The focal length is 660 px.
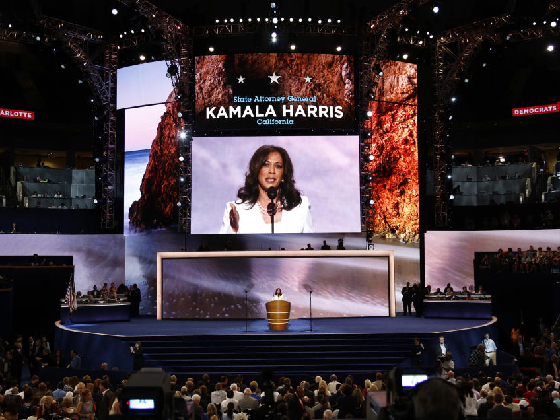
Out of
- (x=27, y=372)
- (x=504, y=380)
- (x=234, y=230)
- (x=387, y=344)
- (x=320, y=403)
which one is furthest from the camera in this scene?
(x=234, y=230)

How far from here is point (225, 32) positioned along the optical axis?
27.2 m

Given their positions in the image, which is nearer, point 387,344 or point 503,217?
point 387,344

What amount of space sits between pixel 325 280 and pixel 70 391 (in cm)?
1422

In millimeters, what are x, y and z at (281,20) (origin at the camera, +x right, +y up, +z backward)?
(65, 7535, -26331)

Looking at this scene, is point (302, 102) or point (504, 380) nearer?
point (504, 380)

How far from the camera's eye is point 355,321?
23.1m

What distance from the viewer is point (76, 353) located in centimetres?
1815

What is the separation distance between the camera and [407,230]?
28.4m

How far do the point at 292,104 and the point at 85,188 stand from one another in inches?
478

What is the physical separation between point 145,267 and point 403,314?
1087 cm

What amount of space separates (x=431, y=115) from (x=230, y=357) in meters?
16.1

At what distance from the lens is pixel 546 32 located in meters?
27.9

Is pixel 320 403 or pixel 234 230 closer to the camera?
pixel 320 403

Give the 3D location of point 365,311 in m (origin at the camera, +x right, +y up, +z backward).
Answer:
(3.18, -3.77, -24.71)

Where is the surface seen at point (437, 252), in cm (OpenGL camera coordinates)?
(672, -182, -2841)

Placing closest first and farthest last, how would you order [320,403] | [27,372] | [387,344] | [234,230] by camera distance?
[320,403] → [387,344] → [27,372] → [234,230]

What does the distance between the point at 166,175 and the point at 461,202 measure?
1436cm

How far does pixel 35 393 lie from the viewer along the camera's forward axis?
1077 centimetres

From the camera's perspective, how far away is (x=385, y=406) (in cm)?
410

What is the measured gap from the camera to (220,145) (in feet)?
89.6

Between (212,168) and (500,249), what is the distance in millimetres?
12191

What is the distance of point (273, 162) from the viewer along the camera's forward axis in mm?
27421
